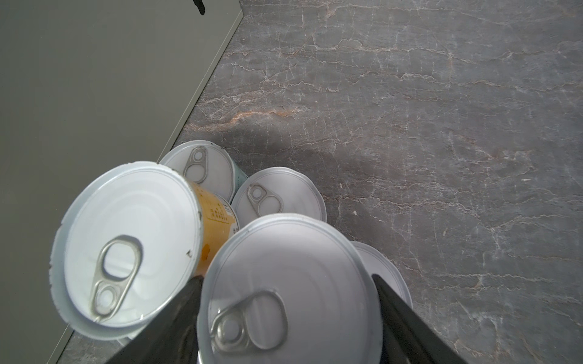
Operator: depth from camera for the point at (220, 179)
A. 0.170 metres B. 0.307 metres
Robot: A.
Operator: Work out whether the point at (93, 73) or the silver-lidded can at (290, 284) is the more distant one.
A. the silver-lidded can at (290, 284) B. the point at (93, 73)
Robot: B.
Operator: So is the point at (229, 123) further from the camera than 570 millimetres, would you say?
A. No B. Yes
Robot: A.
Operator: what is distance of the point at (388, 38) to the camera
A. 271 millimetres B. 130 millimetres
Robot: A.
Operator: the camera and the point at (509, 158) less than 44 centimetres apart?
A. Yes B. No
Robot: A.
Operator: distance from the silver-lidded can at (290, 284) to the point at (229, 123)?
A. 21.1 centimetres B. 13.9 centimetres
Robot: A.
